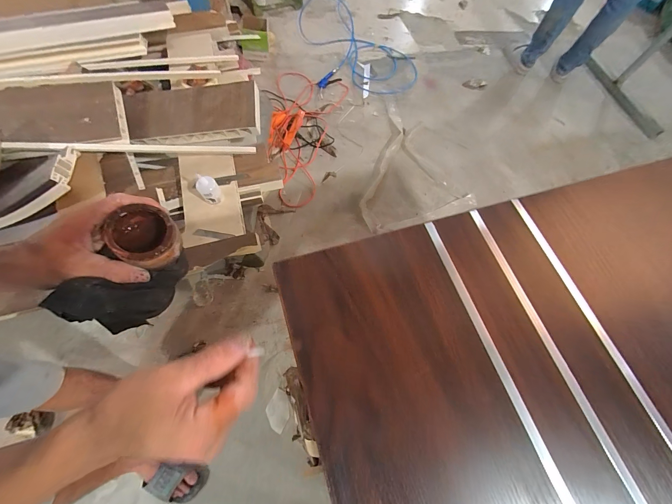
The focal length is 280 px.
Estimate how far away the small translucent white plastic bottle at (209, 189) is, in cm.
71.4
